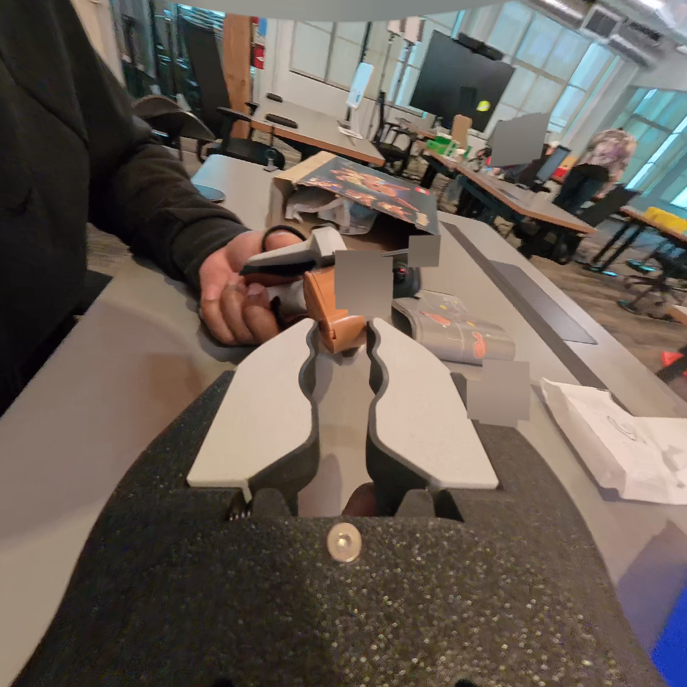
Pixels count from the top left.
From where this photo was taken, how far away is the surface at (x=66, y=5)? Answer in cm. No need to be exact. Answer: 21 cm
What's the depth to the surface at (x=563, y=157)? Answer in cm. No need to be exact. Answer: 267 cm
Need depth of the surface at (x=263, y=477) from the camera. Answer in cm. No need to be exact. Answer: 6 cm
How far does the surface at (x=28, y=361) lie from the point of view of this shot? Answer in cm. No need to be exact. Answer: 21 cm
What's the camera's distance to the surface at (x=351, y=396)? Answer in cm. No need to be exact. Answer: 27 cm
